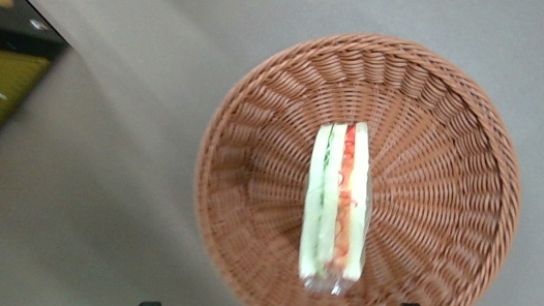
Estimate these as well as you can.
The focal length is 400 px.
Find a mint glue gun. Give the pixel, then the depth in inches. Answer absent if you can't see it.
absent
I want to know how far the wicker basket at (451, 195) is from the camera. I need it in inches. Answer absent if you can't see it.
15.4
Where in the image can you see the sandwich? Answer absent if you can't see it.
(335, 208)
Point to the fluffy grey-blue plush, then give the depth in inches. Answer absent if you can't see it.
absent
